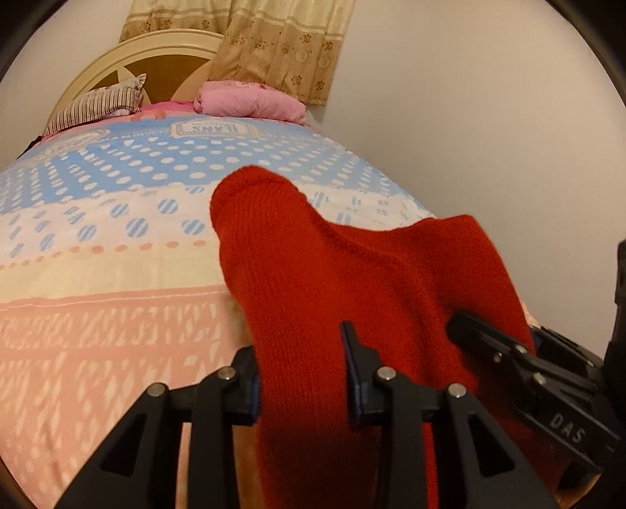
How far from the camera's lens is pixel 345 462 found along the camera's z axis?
0.07 meters

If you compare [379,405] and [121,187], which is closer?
[379,405]

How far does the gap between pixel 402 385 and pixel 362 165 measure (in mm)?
752

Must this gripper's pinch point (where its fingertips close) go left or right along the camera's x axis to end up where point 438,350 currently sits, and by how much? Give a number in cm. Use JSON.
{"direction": "right", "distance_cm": 7.7}

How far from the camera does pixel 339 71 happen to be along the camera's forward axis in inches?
52.02

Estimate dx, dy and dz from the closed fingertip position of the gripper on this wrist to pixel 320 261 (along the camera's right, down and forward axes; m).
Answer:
(0.009, -0.038, 0.003)

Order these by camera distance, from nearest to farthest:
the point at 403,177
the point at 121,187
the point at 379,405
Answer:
the point at 379,405 < the point at 121,187 < the point at 403,177

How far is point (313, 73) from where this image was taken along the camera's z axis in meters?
1.23

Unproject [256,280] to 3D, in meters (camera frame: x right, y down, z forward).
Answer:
(-0.023, 0.006, 0.112)

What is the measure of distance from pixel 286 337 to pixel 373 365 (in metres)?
0.04

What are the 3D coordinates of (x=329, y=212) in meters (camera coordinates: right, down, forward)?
(0.039, -0.088, 0.372)

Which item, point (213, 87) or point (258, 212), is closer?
point (258, 212)

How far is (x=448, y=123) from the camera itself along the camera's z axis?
1099mm

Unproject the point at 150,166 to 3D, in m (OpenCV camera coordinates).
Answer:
(-0.309, -0.202, 0.375)

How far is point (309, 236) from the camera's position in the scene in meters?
0.14

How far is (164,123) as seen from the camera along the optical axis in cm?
65.5

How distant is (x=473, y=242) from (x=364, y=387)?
12.3 cm

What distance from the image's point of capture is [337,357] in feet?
0.30

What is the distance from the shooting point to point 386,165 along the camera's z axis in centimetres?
164.1

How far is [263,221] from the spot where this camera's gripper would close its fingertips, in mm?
65

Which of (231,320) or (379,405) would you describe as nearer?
(379,405)

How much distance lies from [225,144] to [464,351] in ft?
2.11

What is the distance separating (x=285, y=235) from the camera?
13.1 centimetres

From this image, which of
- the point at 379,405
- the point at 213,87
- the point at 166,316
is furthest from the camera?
the point at 213,87

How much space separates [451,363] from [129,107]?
1.49 m

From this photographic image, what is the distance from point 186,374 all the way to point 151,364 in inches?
1.13

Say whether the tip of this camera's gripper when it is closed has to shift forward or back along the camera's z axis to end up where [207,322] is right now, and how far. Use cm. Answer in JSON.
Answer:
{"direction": "forward", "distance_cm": 5.1}
